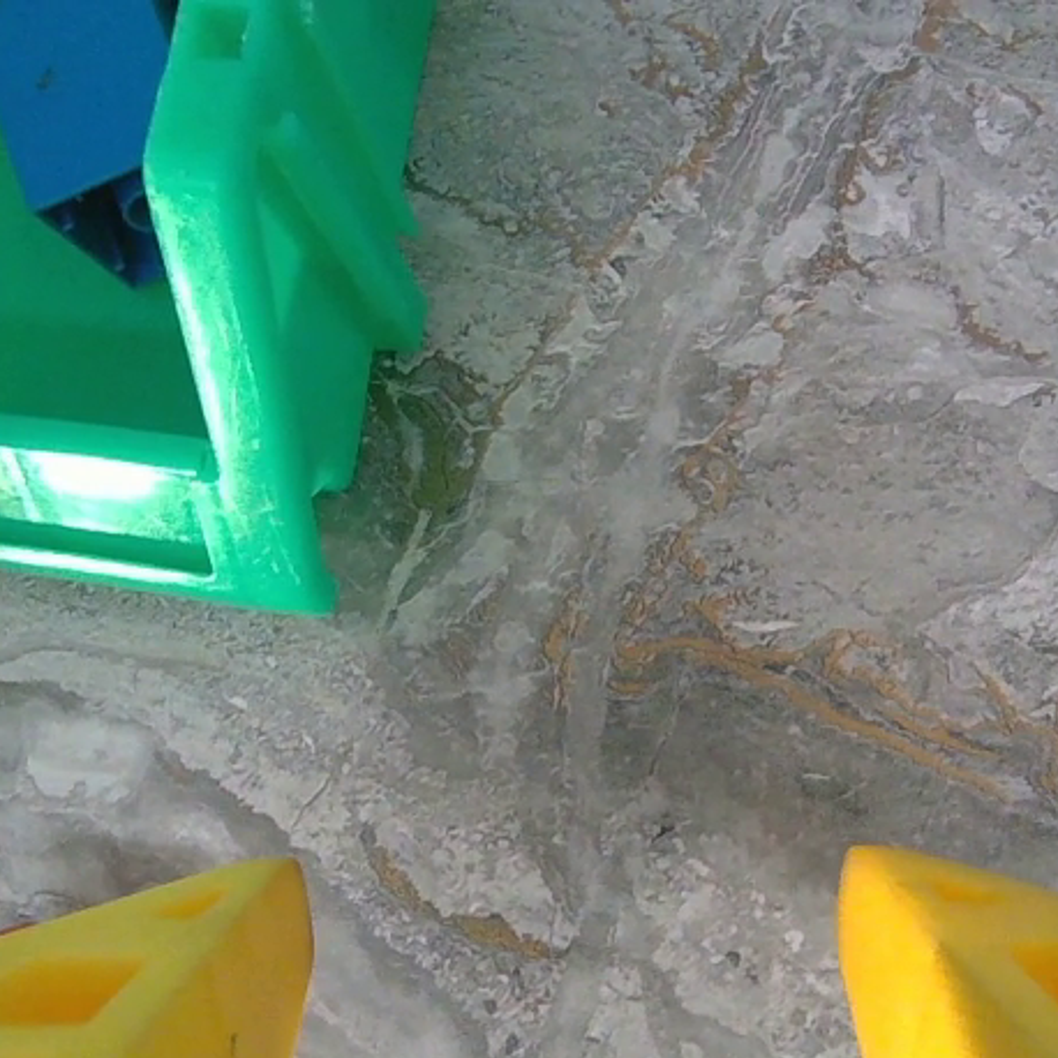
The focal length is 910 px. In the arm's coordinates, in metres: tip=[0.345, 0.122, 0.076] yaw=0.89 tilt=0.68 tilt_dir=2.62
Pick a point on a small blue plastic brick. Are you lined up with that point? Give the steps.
Small blue plastic brick: pixel (70, 68)
Going straight down, the gripper lands at: (618, 848)
Error right in the image ≈ -0.084 m
Error up in the image ≈ 0.128 m
Image right, in the arm's axes = (cos(yaw), sin(yaw)) = (cos(0.89), sin(0.89)) = (0.629, 0.777)
Image up, in the arm's axes = (-sin(yaw), cos(yaw)) = (-0.777, 0.629)
Move = error right * image right + error up * image up = -0.084 * (0.629, 0.777) + 0.128 * (-0.777, 0.629) = (-0.152, 0.015) m
Target = tip + move = (0.345, 0.122) + (-0.152, 0.015) = (0.193, 0.137) m
Length of the move = sqrt((-0.152)^2 + 0.015^2) = 0.153 m
Lined up (within 0.02 m)? 0.153 >= 0.02, so no
